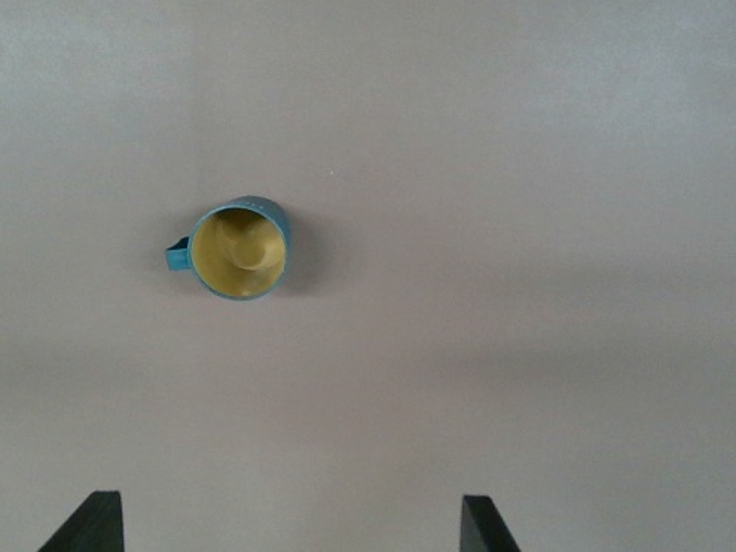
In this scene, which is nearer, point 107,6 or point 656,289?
point 107,6

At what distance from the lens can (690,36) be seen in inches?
21.46

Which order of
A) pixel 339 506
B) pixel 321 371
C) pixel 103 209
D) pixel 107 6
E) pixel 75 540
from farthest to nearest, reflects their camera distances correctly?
pixel 339 506, pixel 321 371, pixel 103 209, pixel 107 6, pixel 75 540

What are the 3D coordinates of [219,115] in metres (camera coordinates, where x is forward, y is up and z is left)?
(0.534, 0.149, 0.139)

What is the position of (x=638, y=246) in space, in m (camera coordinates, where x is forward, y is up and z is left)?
(0.592, 0.029, -0.271)

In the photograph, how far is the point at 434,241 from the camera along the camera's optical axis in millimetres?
578

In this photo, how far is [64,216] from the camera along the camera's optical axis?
547 millimetres

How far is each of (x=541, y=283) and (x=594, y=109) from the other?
0.564 ft

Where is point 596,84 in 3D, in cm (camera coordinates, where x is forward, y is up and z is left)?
(55.0, 17.7, -21.1)

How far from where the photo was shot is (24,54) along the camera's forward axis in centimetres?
50.9

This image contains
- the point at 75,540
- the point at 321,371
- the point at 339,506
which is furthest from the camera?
the point at 339,506

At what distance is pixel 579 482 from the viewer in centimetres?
65.7

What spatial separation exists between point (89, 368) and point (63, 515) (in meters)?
0.191

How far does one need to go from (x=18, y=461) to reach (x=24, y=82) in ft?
1.322

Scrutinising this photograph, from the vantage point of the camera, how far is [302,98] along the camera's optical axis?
1.758ft

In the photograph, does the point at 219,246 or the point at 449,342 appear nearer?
the point at 219,246

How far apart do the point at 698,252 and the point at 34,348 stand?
689 mm

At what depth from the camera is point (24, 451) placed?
60.5cm

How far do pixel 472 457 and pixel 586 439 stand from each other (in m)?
0.128

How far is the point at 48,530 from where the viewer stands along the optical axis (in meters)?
0.632

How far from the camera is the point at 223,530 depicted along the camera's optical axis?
0.645 metres

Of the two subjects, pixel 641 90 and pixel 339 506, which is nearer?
pixel 641 90
